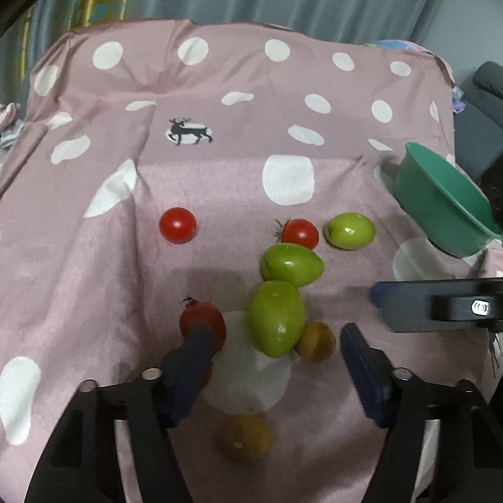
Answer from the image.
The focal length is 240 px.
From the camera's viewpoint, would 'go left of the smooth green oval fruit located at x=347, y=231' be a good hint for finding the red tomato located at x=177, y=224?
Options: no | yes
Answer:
yes
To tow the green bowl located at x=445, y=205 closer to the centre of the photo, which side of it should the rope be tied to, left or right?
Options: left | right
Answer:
left
